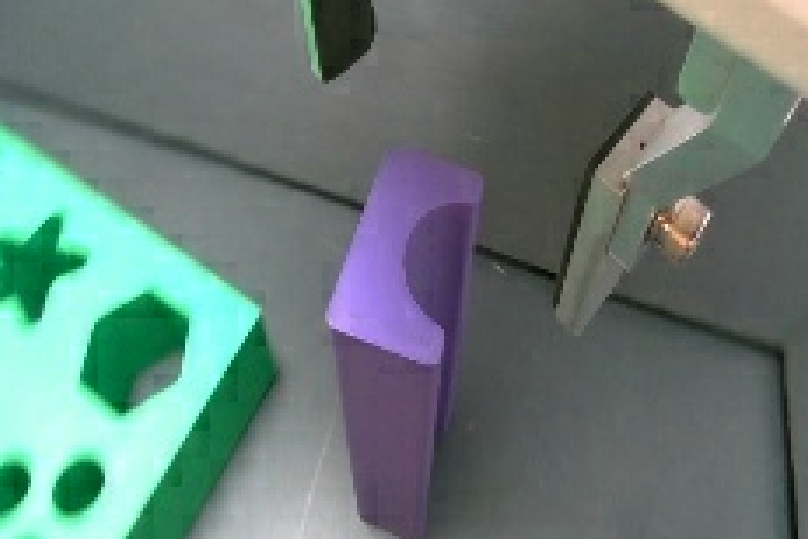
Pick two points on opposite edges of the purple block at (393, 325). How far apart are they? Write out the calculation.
Physical span ≈ 15.3 cm
Endpoints: (366, 521), (419, 150)
Apparent span = √((419 − 366)² + (521 − 150)²) = 375 px
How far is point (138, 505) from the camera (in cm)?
23.4
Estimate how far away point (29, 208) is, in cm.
30.2
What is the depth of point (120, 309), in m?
0.28
